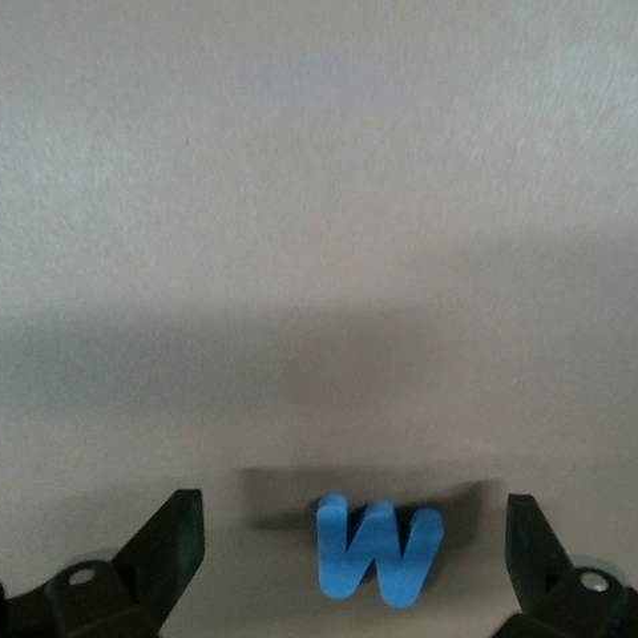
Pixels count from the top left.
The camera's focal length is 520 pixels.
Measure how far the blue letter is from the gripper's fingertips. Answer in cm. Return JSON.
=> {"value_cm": 1.5}
